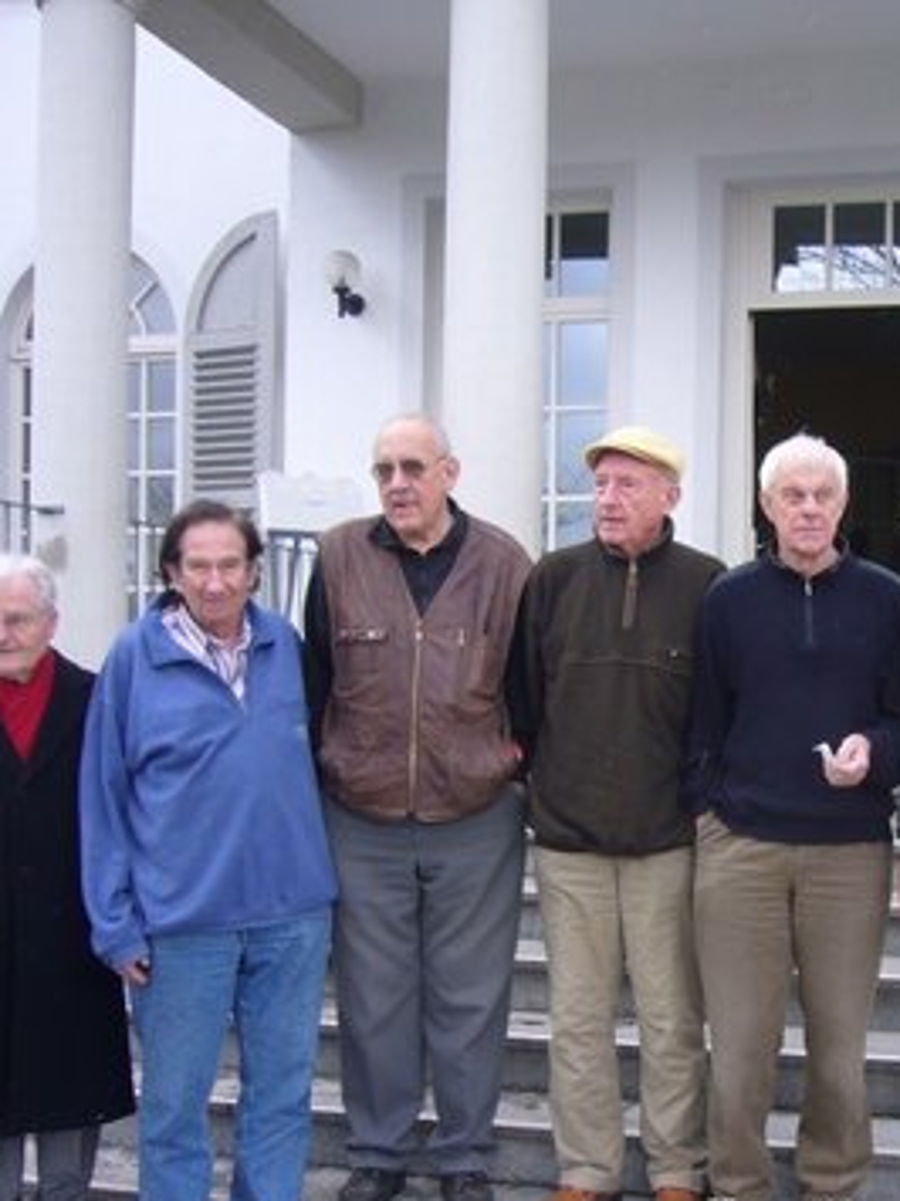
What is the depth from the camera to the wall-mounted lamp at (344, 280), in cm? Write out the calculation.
Opposite edges: (340, 250), (352, 318)
Physical size across the view ≈ 31.6 cm
Size in the image = sqrt((352 - 340)^2 + (318 - 250)^2) = 69 px
Focal length ≈ 1640 px
Distance = focal length * physical size / size in the image = 1640 * 31.6 / 69 = 751.1 cm
